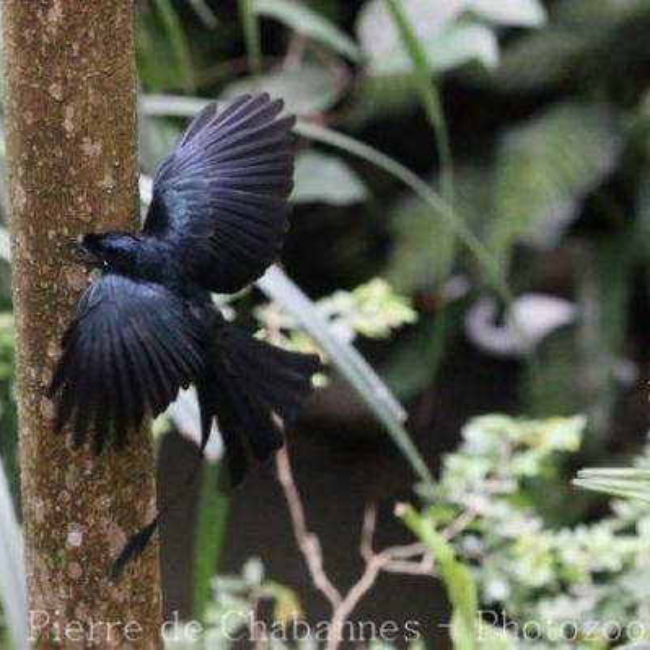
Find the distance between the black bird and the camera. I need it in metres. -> about 1.52 m
